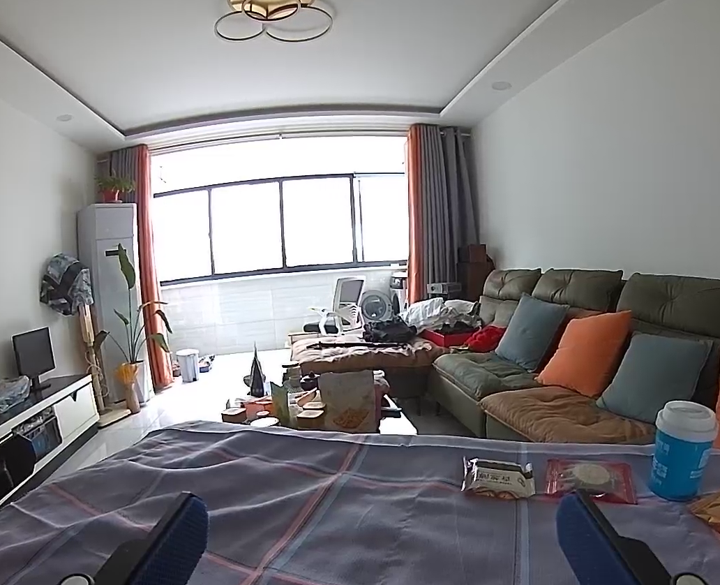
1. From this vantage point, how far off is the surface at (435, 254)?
I'd estimate 392 cm.
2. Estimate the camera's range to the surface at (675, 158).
156 cm from the camera.
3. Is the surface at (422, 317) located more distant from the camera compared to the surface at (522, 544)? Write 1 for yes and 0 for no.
1
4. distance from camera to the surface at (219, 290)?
Close to 496 cm.
